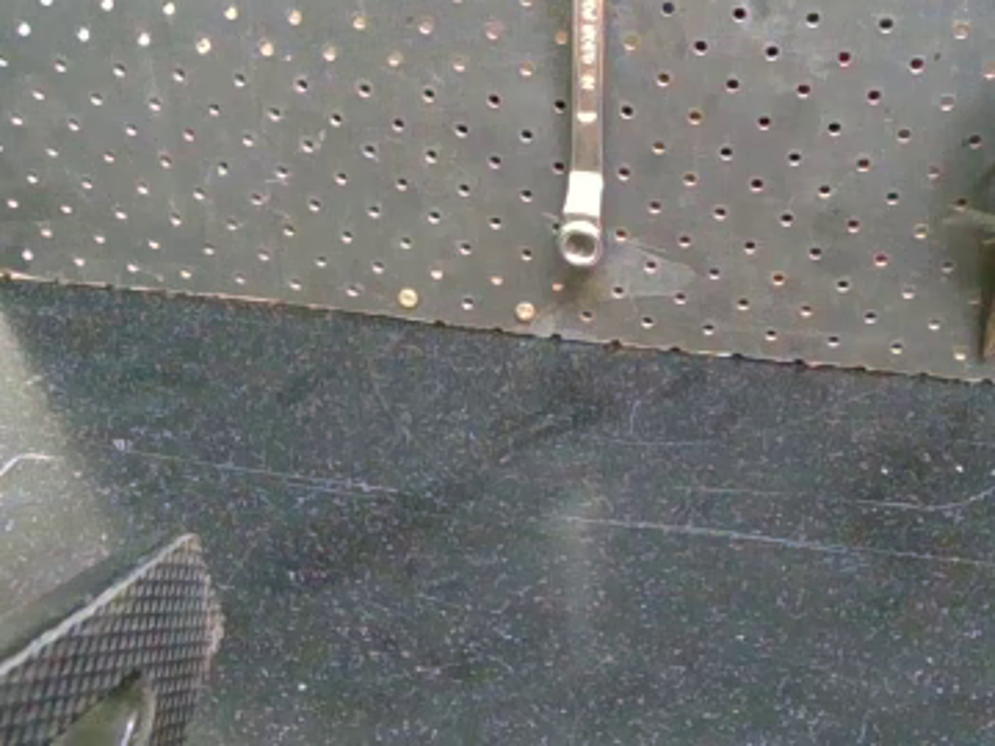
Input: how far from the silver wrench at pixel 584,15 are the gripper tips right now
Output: roughly 26 cm
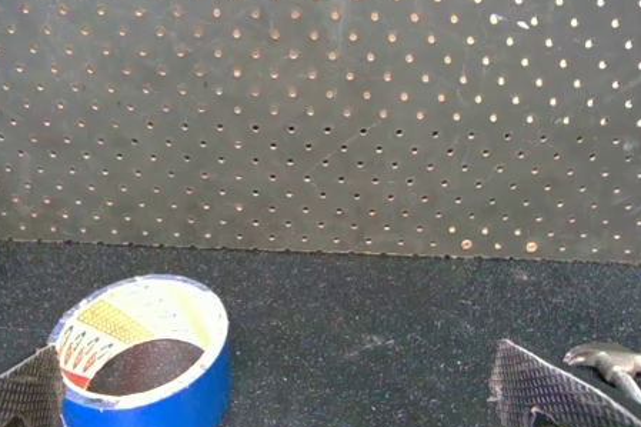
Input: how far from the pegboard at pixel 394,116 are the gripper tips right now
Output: roughly 26 cm
